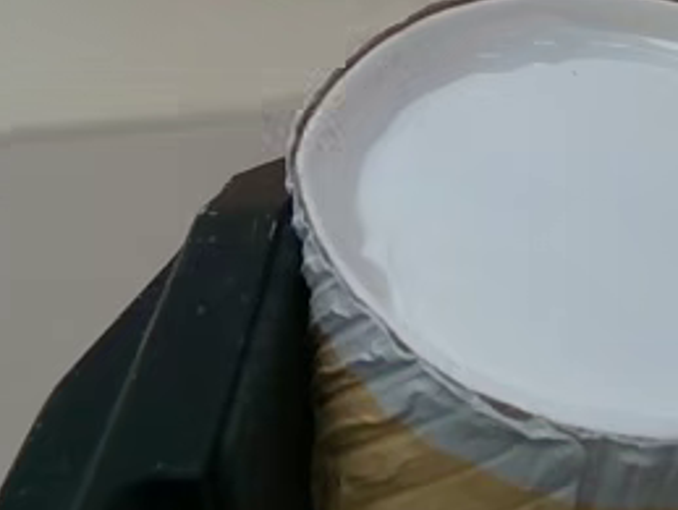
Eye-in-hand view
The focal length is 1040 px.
pixel (517, 179) distance from viewpoint - 8 cm
pixel (530, 338) range from camera - 7 cm
distance between pixel (87, 370) and pixel (530, 338) - 3 cm
estimated depth of pixel (530, 425) - 7 cm
camera-to-pixel (289, 383) distance - 8 cm
pixel (632, 351) to pixel (530, 425) dist - 1 cm
pixel (472, 289) depth from viewpoint - 7 cm
pixel (87, 370) depth from viewpoint - 7 cm
